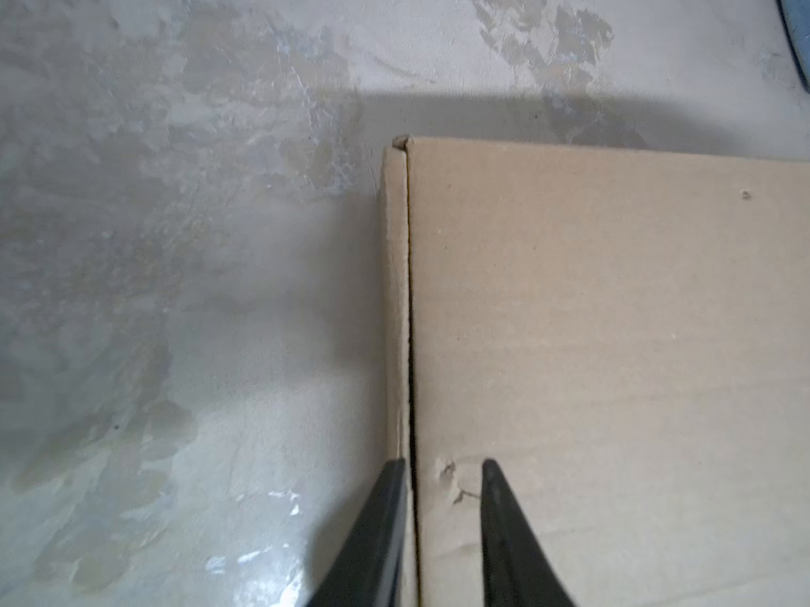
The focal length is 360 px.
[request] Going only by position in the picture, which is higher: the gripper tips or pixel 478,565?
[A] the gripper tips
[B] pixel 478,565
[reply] [A] the gripper tips
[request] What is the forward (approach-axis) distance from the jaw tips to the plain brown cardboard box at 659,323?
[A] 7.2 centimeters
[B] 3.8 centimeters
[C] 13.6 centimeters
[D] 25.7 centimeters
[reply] [A] 7.2 centimeters
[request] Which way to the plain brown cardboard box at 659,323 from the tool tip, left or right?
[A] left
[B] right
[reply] [B] right
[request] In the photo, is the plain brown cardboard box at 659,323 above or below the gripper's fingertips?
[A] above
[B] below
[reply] [A] above
